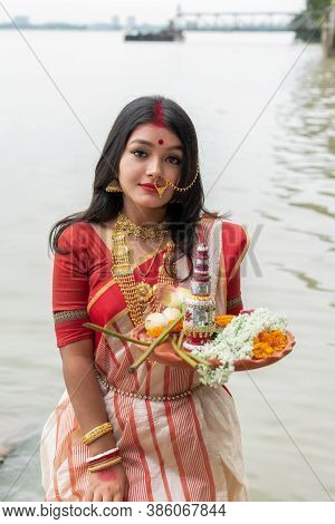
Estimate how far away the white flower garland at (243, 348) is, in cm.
171.9
